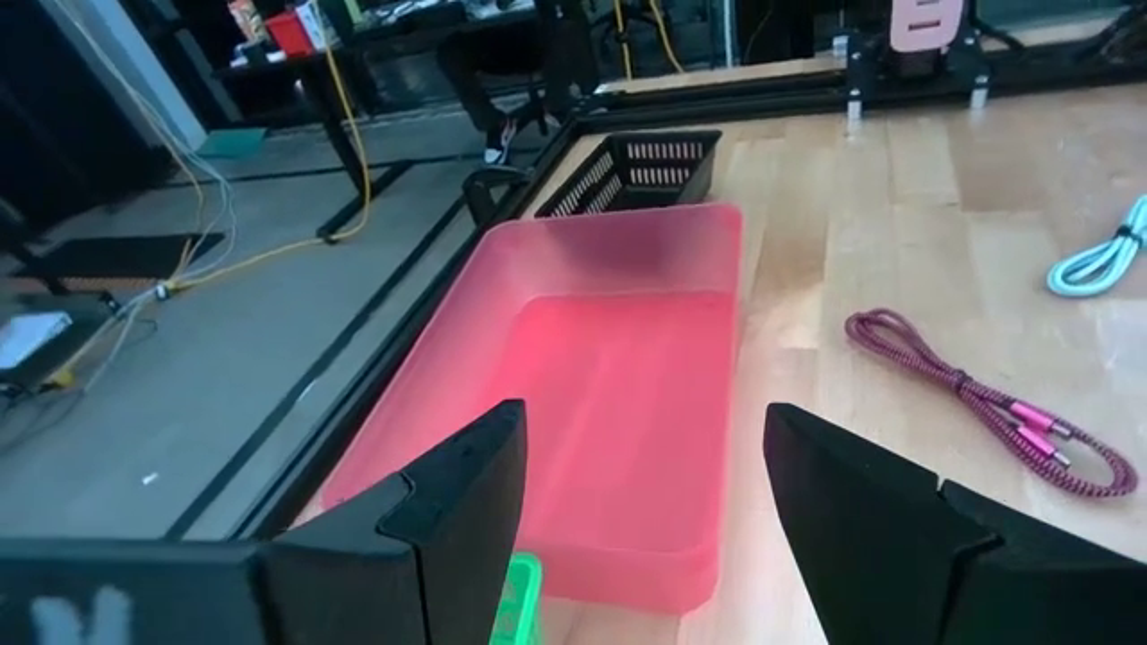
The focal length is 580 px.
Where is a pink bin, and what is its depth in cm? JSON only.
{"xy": [583, 325], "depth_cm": 43.3}
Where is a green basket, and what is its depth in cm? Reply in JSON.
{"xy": [515, 610], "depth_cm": 22.3}
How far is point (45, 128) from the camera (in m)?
3.364
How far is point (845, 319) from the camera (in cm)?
37.6
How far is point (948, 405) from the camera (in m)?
0.309
